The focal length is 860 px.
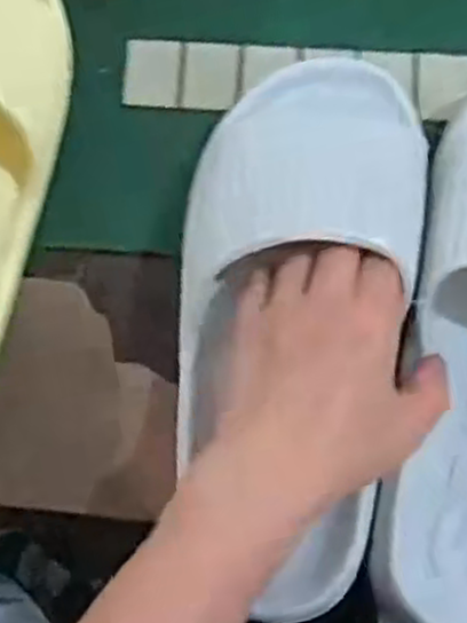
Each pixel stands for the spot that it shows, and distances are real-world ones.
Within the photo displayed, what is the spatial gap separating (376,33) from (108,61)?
14.4cm

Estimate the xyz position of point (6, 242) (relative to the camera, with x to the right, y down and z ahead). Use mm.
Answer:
(-112, -32, 435)

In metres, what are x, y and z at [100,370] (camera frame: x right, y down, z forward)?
(-0.067, 0.030, 0.431)

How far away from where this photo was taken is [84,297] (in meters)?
0.442

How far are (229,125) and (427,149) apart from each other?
98mm

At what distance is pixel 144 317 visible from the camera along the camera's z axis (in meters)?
0.441

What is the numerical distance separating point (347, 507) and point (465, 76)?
0.791 feet

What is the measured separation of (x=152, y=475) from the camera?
0.409 metres

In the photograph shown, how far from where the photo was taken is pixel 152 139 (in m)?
0.471

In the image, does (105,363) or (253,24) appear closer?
(105,363)

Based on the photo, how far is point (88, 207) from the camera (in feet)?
1.495

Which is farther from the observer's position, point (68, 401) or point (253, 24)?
point (253, 24)

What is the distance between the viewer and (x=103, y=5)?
1.617ft

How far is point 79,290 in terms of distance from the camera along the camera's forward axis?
17.45 inches

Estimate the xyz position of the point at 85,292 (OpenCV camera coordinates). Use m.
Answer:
(-0.075, -0.008, 0.443)

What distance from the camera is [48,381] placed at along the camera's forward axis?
0.429 meters

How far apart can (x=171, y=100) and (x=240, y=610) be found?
275mm

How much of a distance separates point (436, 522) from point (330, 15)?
0.279m

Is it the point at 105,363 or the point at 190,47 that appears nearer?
the point at 105,363

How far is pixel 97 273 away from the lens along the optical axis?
1.467 feet

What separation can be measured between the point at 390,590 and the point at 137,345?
17.2 centimetres
